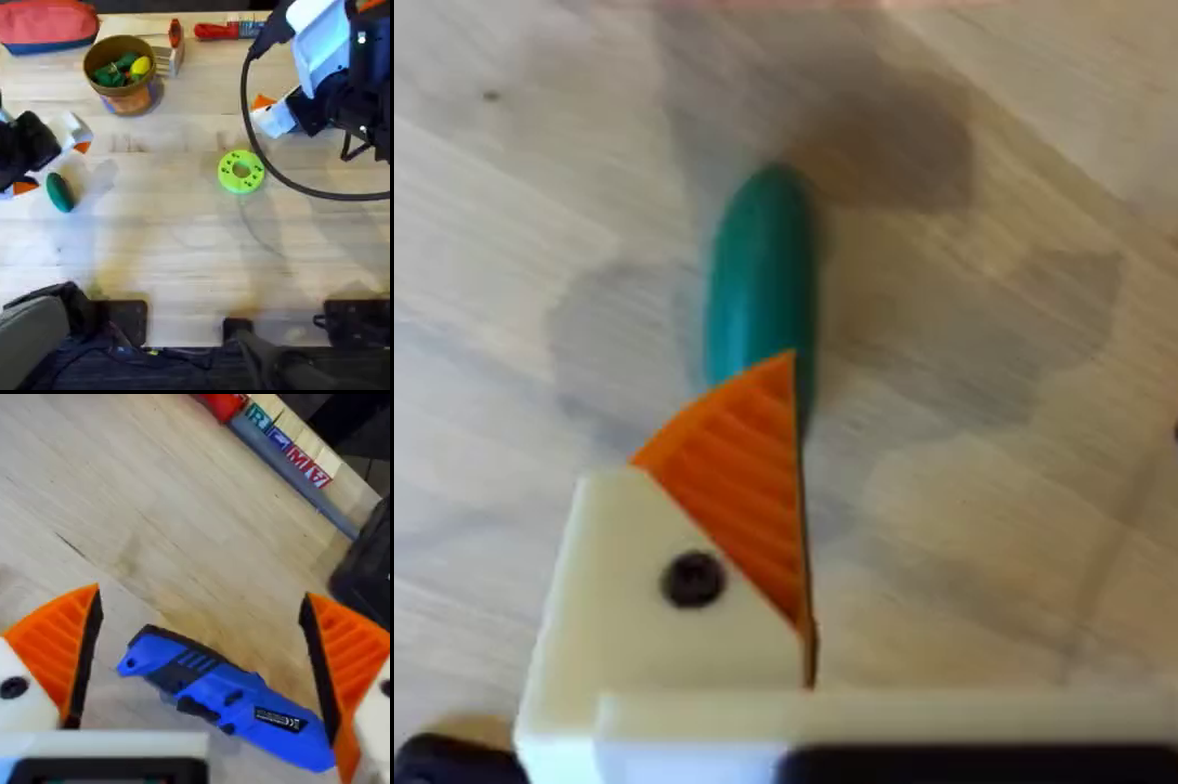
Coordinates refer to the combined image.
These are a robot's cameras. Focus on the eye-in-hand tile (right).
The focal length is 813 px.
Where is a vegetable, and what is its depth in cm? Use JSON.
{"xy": [758, 265], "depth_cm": 22.2}
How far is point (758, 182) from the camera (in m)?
0.231
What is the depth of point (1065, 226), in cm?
26.8
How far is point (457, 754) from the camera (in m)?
0.284
